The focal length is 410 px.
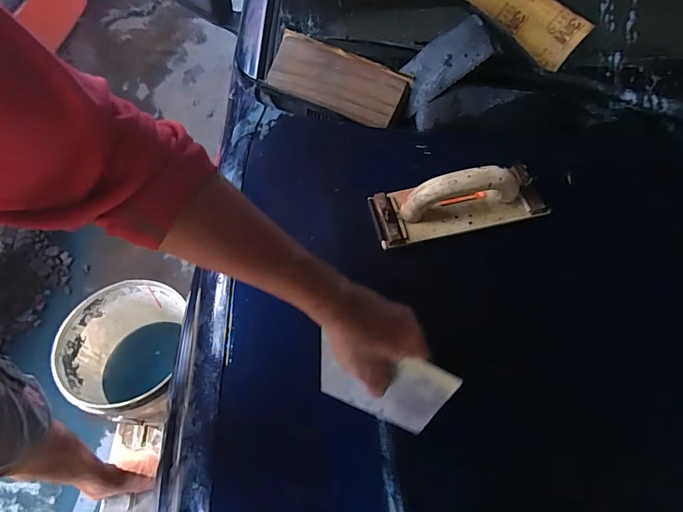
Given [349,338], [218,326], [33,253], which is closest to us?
[349,338]

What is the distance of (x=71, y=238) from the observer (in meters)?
2.130

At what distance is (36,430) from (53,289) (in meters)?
1.560

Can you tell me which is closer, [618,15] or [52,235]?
[618,15]

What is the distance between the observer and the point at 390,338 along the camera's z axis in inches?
14.70

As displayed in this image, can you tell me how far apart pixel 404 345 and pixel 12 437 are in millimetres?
644

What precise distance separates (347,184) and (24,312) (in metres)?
1.972

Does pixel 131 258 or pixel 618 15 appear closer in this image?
pixel 618 15

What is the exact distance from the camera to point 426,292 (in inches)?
22.25

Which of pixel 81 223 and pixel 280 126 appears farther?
pixel 280 126

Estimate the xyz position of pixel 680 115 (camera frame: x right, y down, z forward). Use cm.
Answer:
(55.6, -23.2, 67.4)

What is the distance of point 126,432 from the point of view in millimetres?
1167

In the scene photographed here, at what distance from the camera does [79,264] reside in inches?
80.95

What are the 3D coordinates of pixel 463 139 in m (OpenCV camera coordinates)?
(0.197, -0.188, 0.663)

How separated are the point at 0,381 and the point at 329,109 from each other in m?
0.649

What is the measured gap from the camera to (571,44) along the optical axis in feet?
2.309

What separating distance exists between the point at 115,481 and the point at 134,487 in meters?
0.048

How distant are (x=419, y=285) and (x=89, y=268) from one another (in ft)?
6.597

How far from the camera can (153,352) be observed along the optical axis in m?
1.158

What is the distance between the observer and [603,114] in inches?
27.90

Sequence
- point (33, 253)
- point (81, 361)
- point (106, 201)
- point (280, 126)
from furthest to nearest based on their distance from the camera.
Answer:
point (33, 253) → point (81, 361) → point (280, 126) → point (106, 201)

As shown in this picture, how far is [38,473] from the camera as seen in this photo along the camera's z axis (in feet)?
2.480

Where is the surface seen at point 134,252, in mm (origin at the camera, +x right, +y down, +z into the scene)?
(-1074, -19, 2132)
